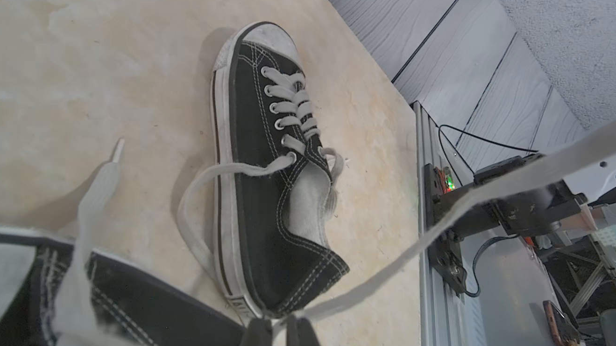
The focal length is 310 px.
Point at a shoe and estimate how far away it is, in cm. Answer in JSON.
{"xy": [273, 263], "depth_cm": 18.7}
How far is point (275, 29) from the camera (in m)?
0.299
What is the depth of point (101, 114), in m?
0.186
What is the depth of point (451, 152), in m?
0.669
